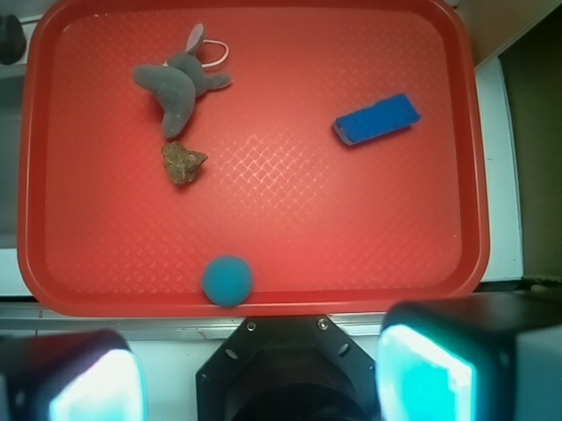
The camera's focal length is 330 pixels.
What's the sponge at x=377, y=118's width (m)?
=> That'd be about 0.028 metres.
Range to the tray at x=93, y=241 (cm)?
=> Depth: 28.5 centimetres.
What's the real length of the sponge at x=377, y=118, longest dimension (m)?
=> About 0.074 metres, I think.
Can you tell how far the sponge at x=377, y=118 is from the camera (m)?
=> Its depth is about 0.281 metres.
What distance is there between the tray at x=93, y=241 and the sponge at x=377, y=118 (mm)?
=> Looks like 274 millimetres.
